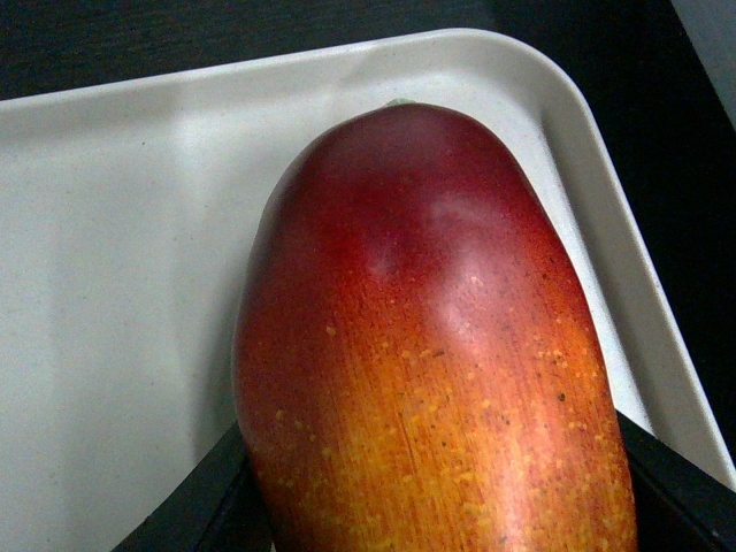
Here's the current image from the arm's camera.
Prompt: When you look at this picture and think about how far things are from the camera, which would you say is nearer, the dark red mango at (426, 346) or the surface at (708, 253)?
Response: the dark red mango at (426, 346)

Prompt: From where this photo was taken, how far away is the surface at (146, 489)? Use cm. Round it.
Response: about 10 cm

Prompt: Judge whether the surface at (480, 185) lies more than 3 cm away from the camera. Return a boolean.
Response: true

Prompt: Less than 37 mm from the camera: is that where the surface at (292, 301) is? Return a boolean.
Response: false

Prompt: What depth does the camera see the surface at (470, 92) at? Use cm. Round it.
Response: about 13 cm

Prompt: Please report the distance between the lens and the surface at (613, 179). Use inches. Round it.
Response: about 4 in

